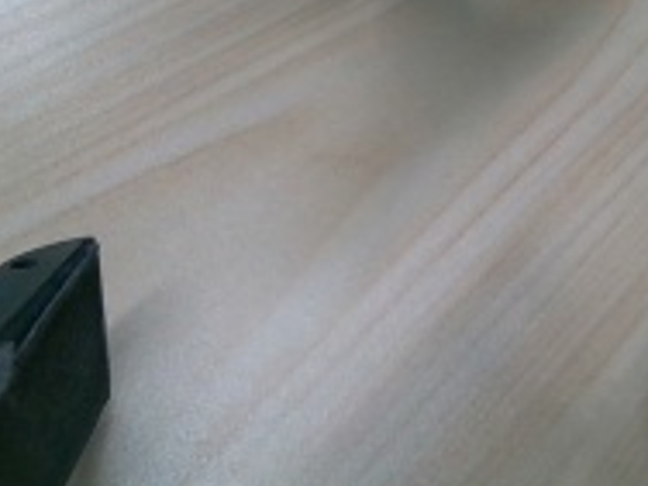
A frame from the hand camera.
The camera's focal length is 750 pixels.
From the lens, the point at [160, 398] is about one hundred six millimetres away.
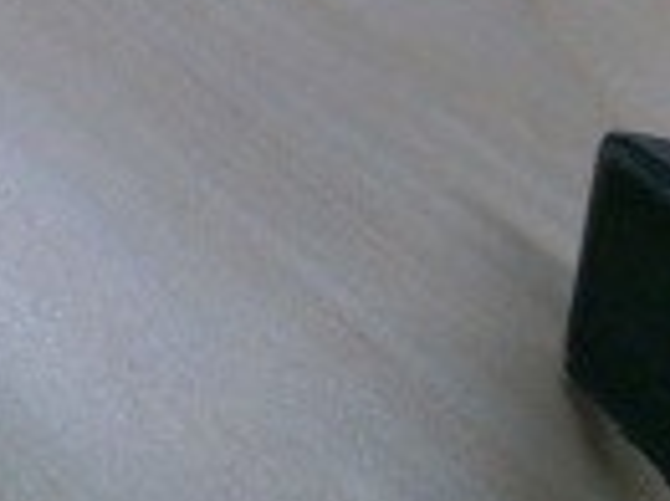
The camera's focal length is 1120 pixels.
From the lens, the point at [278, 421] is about one hundred four millimetres away.
